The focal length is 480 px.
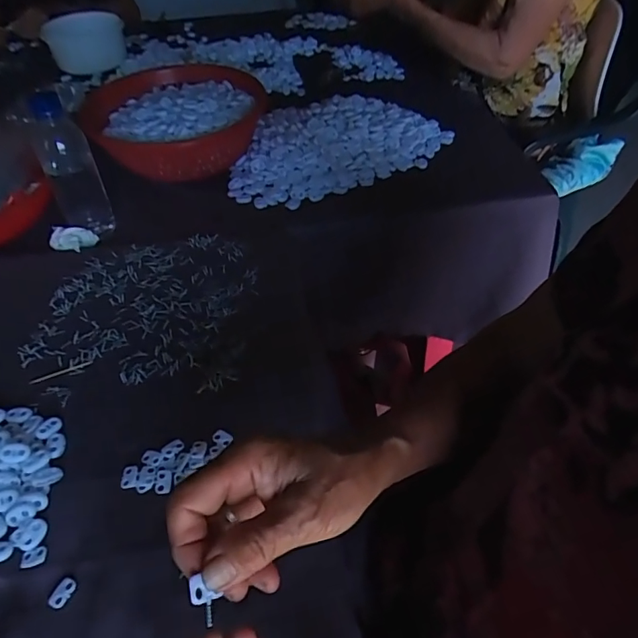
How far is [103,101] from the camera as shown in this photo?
0.701m

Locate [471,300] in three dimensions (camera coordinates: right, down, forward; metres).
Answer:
(0.242, -0.029, 0.764)

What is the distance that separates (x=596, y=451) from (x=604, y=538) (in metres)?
0.036

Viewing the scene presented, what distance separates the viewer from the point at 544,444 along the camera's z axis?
0.246 meters

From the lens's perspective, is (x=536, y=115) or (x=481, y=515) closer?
(x=481, y=515)

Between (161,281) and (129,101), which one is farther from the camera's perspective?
(129,101)

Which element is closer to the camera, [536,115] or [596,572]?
[596,572]

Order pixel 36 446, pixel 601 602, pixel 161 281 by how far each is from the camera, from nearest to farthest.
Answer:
pixel 601 602 < pixel 36 446 < pixel 161 281

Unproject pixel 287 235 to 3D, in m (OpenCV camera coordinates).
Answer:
(-0.042, -0.109, 0.625)

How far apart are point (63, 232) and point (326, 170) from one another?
1.180 feet

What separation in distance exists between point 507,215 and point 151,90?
562 mm

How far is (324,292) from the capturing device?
0.666m

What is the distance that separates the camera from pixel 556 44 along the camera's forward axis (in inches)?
31.01

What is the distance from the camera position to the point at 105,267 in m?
0.569

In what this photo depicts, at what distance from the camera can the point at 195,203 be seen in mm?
667

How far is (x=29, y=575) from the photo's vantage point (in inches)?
13.58

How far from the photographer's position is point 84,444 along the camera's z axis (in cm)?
41.7

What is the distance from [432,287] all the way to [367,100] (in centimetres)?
34.3

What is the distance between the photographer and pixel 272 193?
675mm

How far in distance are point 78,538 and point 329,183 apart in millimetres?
523

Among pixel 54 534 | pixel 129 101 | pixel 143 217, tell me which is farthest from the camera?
pixel 129 101

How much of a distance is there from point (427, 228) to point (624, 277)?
42.4 cm

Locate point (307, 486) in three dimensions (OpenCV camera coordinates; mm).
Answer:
(-5, 81, 234)
